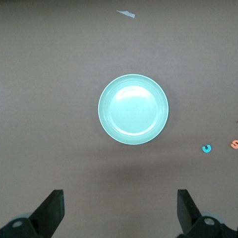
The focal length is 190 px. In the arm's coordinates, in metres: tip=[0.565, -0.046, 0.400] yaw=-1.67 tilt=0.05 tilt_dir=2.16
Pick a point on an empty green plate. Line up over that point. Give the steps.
Empty green plate: at (132, 109)
Spot straight below the gripper: (135, 126)
Offset right in the picture ≈ -0.006 m
Offset up in the picture ≈ 0.050 m
Picture right, in the arm's axes = (cos(yaw), sin(yaw)) = (cos(-1.67), sin(-1.67)) = (-0.099, -0.995)
Picture up, in the arm's axes = (-sin(yaw), cos(yaw)) = (0.995, -0.099)
Move = offset right · picture right + offset up · picture up = -0.006 · (-0.099, -0.995) + 0.050 · (0.995, -0.099) = (0.050, 0.001) m
New position = tip + move = (0.565, -0.046) + (0.050, 0.001) = (0.615, -0.045) m
Distance to move = √(0.050² + 0.001²) = 0.050 m
Lined up before moving (within 0.02 m)? 0.050 ≥ 0.02, so no
